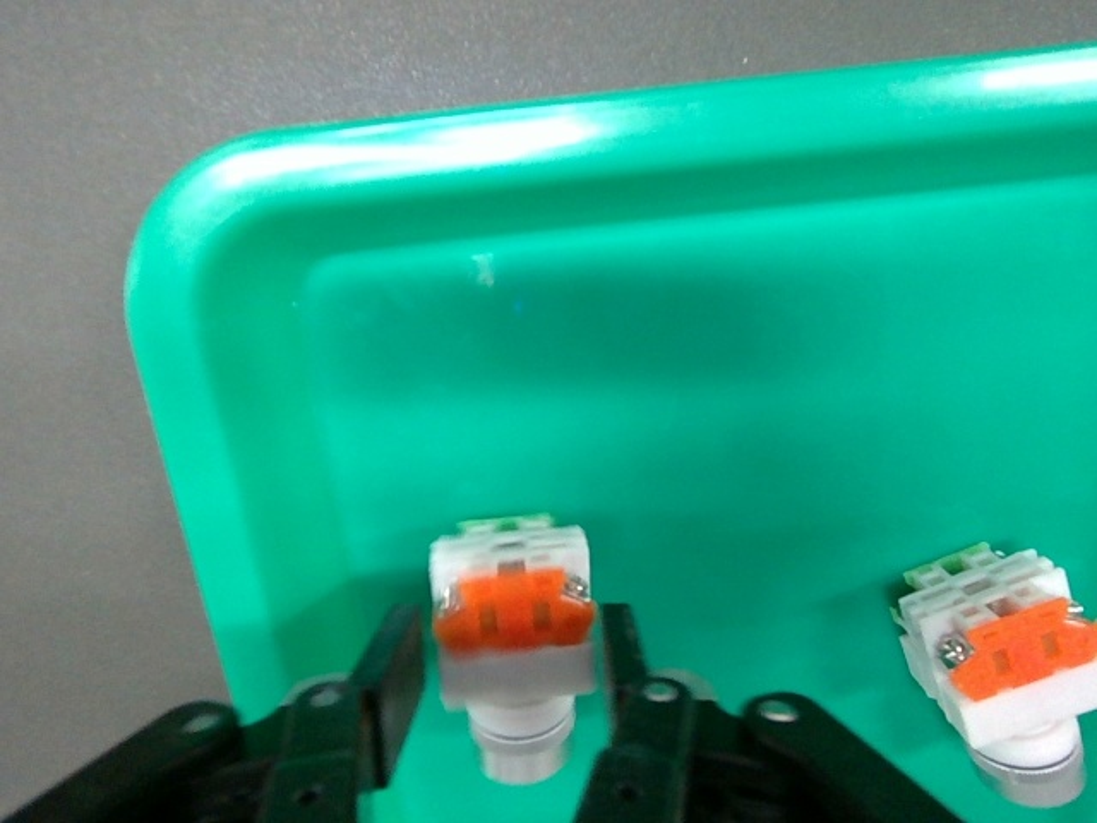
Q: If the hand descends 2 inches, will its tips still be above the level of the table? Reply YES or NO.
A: NO.
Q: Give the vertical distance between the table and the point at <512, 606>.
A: 1.5 inches.
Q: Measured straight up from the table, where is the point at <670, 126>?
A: 0.7 inches.
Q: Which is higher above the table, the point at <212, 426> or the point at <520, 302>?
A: The point at <212, 426>.
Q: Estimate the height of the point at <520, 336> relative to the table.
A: 0.0 inches.
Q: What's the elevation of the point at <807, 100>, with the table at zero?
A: 0.7 inches.
